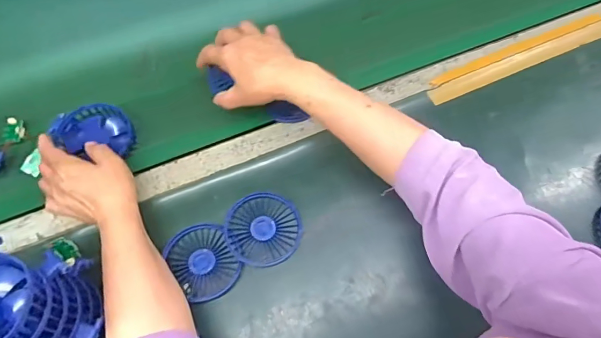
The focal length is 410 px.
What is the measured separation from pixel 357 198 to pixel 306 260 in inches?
3.83

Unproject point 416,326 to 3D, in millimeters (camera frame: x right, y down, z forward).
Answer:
(132, 177, 463)

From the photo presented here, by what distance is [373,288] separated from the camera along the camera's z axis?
0.486 m

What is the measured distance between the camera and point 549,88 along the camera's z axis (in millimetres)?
559

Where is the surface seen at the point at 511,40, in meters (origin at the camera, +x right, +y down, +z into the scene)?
(0.320, -0.194, 0.585)

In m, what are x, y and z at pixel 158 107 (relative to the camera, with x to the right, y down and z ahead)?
(-0.205, -0.091, 0.622)

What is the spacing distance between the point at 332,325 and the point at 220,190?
212 mm

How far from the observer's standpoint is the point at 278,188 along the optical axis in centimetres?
53.1

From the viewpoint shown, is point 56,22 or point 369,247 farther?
point 56,22

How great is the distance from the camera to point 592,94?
1.822 ft

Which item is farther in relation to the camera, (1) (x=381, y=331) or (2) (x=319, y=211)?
(2) (x=319, y=211)

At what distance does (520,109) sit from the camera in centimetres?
54.9

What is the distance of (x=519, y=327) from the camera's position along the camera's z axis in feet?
0.896

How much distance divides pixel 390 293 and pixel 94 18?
68.0cm

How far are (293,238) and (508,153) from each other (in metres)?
0.314

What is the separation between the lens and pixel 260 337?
47.4 cm

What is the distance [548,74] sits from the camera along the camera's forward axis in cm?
56.4

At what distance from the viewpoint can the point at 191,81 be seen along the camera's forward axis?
62.1 centimetres

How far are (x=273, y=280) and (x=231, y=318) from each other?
0.198ft

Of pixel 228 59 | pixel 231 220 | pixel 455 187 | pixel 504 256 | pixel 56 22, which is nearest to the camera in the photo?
pixel 504 256

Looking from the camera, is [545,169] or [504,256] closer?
[504,256]

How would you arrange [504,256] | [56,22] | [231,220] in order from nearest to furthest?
[504,256] → [231,220] → [56,22]

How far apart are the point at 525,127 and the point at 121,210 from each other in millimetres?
520
